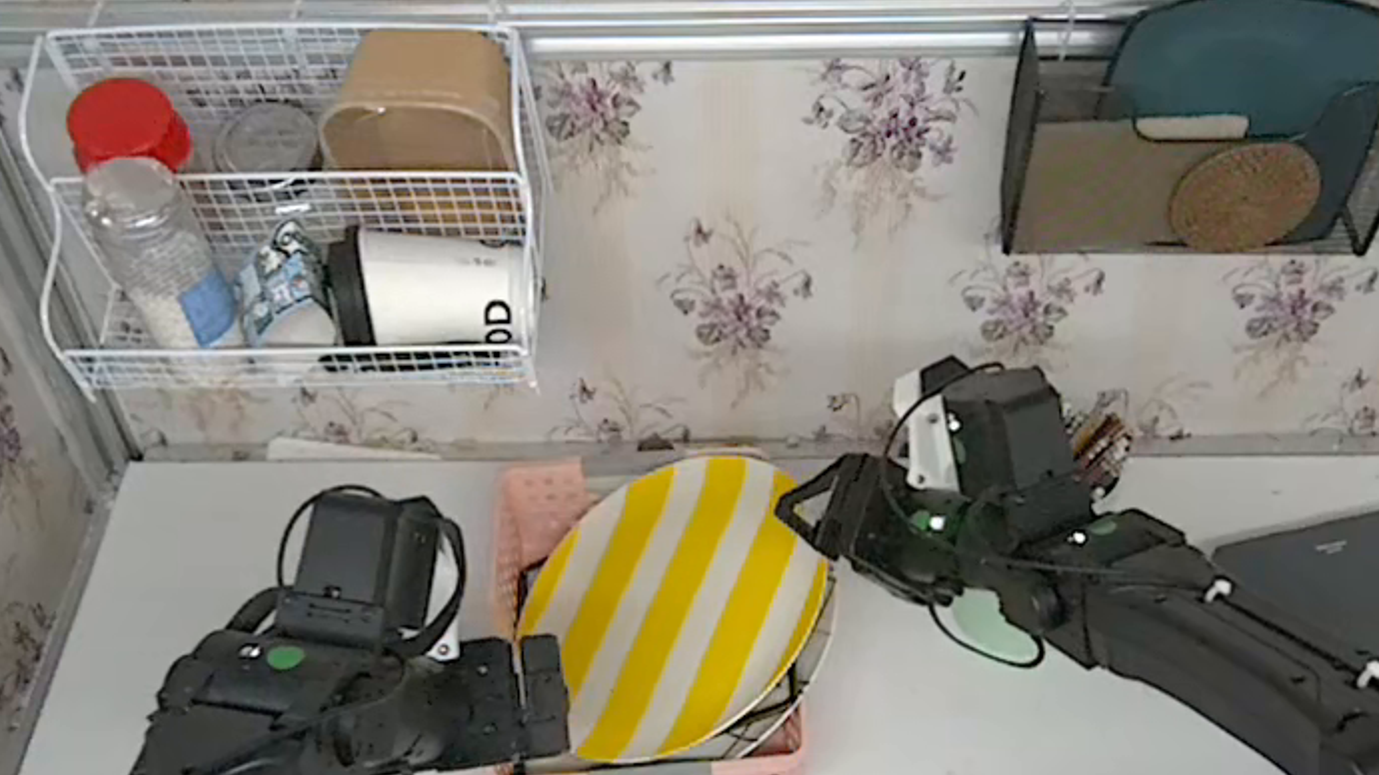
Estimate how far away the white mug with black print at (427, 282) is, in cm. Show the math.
Real span ≈ 12.7 cm
Edge pixels: (326, 282), (528, 282)
Span in pixels = 528 - 326 = 202 px
Focal length ≈ 1460 px
Distance = focal length * real span / span in pixels = 1460 * 12.7 / 202 = 91.8 cm
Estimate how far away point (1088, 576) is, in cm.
73.0
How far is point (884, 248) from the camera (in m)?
1.137
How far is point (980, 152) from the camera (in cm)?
106.6
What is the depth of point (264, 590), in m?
0.662
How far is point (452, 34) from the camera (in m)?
0.936
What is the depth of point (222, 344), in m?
0.961
